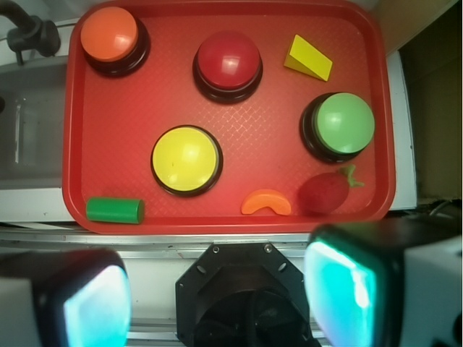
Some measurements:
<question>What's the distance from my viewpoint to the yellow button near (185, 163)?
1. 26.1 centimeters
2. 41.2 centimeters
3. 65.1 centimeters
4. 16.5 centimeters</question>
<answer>1. 26.1 centimeters</answer>
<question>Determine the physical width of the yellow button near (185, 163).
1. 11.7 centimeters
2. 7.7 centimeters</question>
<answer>2. 7.7 centimeters</answer>
